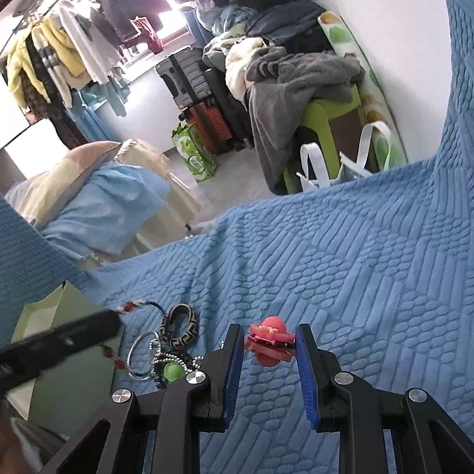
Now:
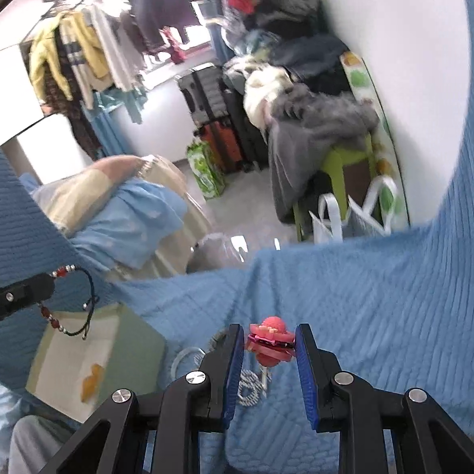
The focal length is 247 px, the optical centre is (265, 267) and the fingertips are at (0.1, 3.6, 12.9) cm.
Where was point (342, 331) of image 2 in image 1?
[328, 295]
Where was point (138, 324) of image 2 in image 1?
[92, 307]
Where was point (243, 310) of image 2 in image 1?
[201, 279]
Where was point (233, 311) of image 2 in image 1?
[191, 282]
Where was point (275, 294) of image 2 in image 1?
[241, 257]
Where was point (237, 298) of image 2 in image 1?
[195, 266]
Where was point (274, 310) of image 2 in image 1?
[239, 275]
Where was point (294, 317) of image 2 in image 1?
[264, 281]
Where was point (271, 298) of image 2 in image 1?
[237, 262]
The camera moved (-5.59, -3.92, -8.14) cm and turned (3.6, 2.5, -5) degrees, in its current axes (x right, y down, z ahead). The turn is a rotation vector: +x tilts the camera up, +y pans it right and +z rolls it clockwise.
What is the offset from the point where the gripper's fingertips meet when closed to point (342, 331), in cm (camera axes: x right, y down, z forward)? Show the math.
Same point in image 1: (328, 295)
Lens distortion: too large to triangulate
Depth by eye ≈ 31.4 cm
Right of the camera ≈ 10.4 cm
Down from the camera ≈ 8.6 cm
From the fingertips = (right, down, depth) - fingertips = (10.4, 8.6, 31.4) - (0.1, 3.6, 12.9) = (10.3, 5.0, 18.5) cm
Is that point where the fingertips would close? no
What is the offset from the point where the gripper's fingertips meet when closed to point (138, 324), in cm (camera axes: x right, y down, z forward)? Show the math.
Same point in image 1: (92, 307)
Lens distortion: too large to triangulate
Depth by eye ≈ 31.5 cm
Right of the camera ≈ -18.3 cm
Down from the camera ≈ 8.2 cm
From the fingertips = (right, down, depth) - fingertips = (-18.3, 8.2, 31.5) - (0.1, 3.6, 12.9) = (-18.4, 4.6, 18.6) cm
Is that point where the fingertips would close? no
